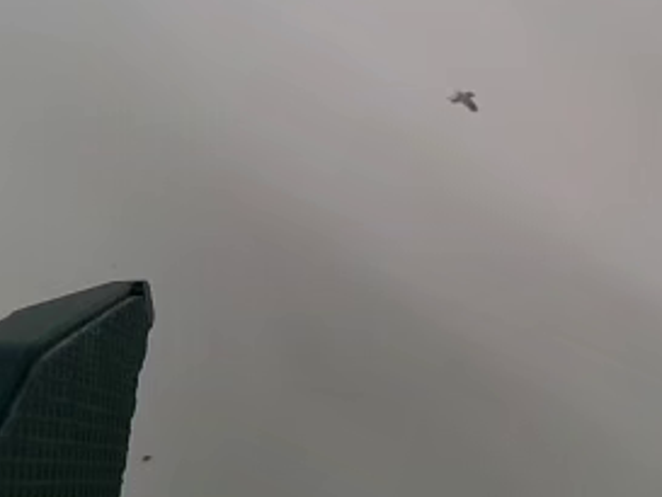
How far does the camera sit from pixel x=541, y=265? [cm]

20.7

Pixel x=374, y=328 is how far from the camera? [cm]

18.8

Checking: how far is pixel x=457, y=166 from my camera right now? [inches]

9.0

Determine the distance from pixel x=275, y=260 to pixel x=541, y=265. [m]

0.058

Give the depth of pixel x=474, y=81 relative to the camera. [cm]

25.6

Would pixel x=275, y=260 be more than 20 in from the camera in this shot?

no

